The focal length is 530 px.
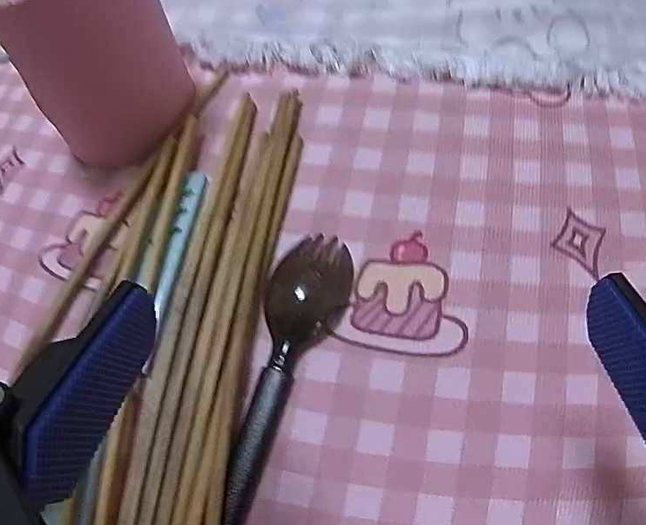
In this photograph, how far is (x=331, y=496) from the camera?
17.8cm

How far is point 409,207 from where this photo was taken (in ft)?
0.74

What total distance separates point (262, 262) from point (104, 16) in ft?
0.40

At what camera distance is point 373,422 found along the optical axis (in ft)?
0.62

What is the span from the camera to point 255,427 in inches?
7.55

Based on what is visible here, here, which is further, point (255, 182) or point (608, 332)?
point (255, 182)

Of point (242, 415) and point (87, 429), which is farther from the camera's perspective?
point (242, 415)

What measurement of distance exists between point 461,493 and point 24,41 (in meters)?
0.24

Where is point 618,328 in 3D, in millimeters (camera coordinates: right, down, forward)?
(60, 17, 100)

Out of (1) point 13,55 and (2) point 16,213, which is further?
(2) point 16,213

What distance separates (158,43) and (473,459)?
0.22m

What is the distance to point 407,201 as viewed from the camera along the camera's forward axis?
22.7cm

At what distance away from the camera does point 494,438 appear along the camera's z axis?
178mm

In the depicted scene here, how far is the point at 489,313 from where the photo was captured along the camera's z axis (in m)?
0.20

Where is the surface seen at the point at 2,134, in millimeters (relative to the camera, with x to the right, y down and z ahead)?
(-205, -67, 289)

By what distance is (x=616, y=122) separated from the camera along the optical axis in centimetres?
22.6

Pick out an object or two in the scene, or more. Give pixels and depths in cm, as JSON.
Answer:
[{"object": "pink cup", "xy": [87, 40], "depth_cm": 19.6}]

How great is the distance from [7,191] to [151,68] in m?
0.12
